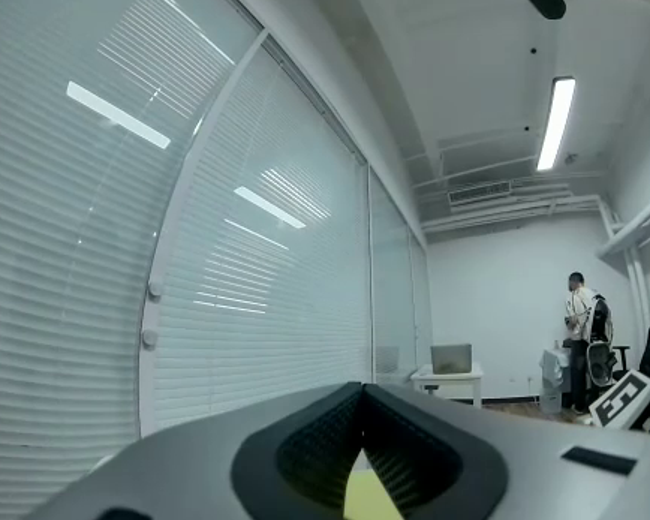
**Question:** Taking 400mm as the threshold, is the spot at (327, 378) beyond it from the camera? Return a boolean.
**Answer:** true

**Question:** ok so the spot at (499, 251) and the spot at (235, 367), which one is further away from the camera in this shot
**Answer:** the spot at (499, 251)

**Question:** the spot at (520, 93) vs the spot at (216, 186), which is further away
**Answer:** the spot at (520, 93)

